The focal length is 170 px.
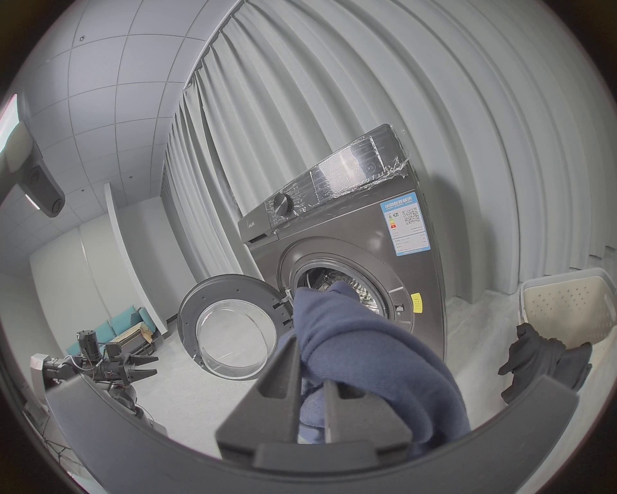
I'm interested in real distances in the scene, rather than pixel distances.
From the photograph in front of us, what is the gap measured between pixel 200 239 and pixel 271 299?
187.1cm

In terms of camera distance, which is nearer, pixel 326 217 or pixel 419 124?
pixel 326 217

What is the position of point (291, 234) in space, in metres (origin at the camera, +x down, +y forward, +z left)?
(-0.033, 0.459, 0.049)

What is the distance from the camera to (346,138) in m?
0.733

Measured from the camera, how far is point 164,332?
223.3 centimetres

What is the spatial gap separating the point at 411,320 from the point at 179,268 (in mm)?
4597

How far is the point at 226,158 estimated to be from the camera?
1265 mm

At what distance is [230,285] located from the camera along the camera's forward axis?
529mm

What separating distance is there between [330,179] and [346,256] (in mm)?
179

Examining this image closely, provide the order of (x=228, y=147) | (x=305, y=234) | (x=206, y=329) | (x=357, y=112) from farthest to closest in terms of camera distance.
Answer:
(x=228, y=147), (x=357, y=112), (x=206, y=329), (x=305, y=234)

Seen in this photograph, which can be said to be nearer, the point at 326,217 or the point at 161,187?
the point at 326,217

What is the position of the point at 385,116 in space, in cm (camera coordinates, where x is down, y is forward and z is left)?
(-59.4, 60.4, -34.9)

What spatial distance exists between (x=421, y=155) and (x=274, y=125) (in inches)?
35.12

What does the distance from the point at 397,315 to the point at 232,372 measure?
60.0cm

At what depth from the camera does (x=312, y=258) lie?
46.8 centimetres

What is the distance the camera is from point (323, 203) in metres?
0.351

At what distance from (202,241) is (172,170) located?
1.228 meters

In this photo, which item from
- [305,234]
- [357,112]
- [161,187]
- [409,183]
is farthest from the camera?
[161,187]

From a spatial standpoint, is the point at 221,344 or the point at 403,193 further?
the point at 221,344

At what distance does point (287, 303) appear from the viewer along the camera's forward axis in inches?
23.55

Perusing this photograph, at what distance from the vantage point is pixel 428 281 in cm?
28.8

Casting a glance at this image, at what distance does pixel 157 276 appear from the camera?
3.005m

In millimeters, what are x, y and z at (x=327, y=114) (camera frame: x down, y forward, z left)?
(-685, 731, -95)
